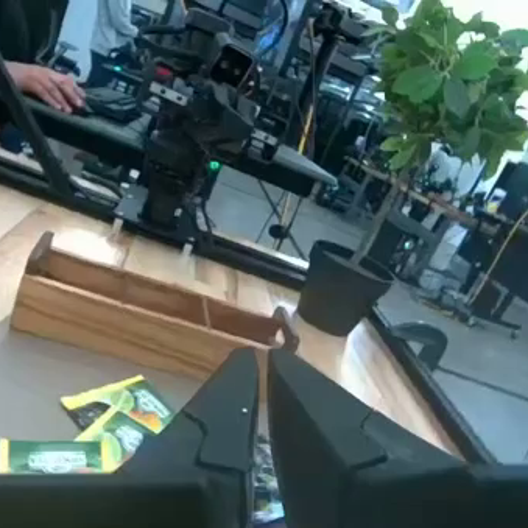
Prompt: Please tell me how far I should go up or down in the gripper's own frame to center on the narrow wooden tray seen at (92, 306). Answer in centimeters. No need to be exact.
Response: Down: 11 centimeters.

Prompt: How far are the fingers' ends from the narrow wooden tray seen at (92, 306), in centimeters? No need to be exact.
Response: Roughly 32 centimeters.

